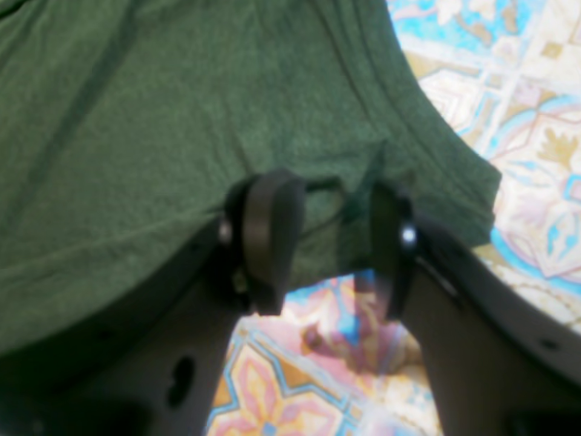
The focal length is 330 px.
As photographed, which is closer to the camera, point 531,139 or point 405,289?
point 405,289

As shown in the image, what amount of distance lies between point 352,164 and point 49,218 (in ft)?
0.760

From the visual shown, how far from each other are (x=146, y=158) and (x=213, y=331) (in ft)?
0.608

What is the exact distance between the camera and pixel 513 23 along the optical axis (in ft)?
0.516

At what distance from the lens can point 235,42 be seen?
0.729 ft

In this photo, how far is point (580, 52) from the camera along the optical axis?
14.4 centimetres

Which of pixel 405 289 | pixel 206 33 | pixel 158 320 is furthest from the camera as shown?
pixel 206 33

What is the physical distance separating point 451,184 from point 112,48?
0.865 ft

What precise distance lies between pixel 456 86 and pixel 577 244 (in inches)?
3.74

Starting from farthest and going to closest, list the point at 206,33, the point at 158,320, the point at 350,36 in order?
the point at 206,33, the point at 350,36, the point at 158,320

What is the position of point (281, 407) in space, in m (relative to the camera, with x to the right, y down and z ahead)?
(-0.004, 0.101, 0.178)

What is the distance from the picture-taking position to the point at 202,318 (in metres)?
0.079

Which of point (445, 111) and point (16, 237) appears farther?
point (16, 237)

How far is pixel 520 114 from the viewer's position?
151 millimetres

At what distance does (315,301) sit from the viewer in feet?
0.584

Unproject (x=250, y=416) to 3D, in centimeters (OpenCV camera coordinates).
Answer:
(-2.1, 10.9, 18.4)

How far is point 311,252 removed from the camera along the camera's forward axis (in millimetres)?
182

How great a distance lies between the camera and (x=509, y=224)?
0.483 feet

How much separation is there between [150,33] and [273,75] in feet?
0.366

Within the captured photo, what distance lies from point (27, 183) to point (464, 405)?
0.331 m

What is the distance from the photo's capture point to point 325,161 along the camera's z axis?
186 millimetres

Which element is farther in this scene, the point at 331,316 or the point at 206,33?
the point at 206,33

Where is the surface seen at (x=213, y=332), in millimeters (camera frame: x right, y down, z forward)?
(-19, 29, 85)
